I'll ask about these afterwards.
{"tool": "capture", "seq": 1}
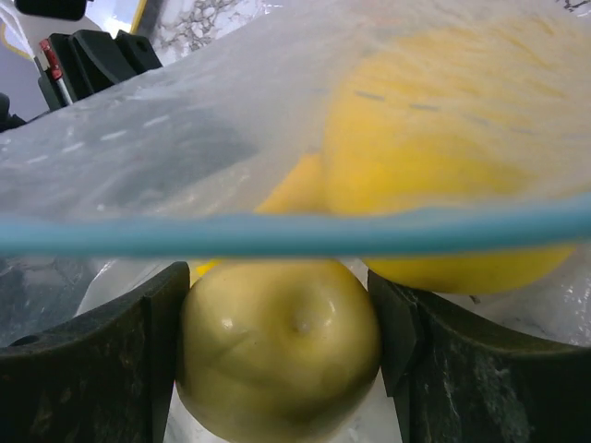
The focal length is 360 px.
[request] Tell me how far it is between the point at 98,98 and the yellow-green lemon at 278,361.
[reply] Straight line: 18.4cm.
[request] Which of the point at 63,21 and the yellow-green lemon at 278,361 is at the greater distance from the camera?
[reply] The more distant is the point at 63,21.
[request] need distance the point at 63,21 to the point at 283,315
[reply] approx 22.6cm
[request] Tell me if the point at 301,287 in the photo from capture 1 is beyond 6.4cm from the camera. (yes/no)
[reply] Yes
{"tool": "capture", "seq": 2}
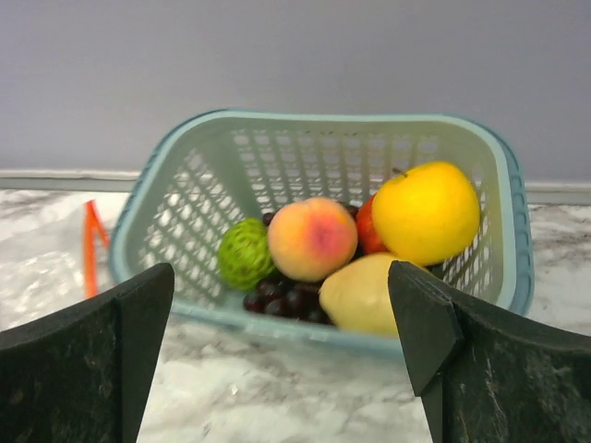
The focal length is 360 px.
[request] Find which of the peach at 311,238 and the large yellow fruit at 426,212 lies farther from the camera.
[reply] The peach, it's more distant.
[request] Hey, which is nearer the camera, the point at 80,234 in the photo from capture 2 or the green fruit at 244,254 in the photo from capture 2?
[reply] That would be the green fruit at 244,254 in the photo from capture 2.
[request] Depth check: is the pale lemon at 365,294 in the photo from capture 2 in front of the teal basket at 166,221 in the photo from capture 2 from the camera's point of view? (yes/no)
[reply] Yes
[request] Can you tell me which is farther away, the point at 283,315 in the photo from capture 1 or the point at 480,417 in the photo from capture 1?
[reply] It would be the point at 283,315 in the photo from capture 1.
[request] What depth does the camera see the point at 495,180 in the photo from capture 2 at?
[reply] 25.1cm from the camera.
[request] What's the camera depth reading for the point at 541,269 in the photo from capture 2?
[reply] Close to 38.0cm.
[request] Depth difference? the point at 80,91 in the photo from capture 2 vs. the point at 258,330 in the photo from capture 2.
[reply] Approximately 21.2cm.
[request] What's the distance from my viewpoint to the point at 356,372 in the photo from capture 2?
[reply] About 36.2cm from the camera.
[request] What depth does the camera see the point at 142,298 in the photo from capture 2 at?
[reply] The depth is 11.6cm.
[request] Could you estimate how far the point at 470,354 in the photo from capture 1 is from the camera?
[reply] Maybe 6.5cm.
